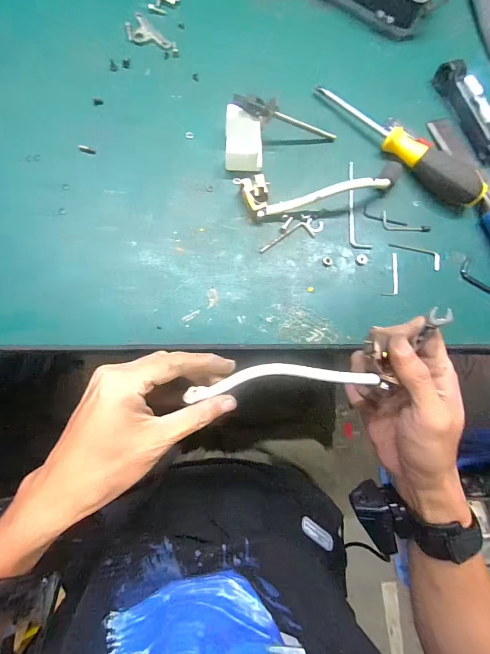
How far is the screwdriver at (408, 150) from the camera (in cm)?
34.3
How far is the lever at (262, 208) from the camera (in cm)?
32.1
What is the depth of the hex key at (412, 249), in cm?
33.0
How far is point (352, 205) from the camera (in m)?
0.332
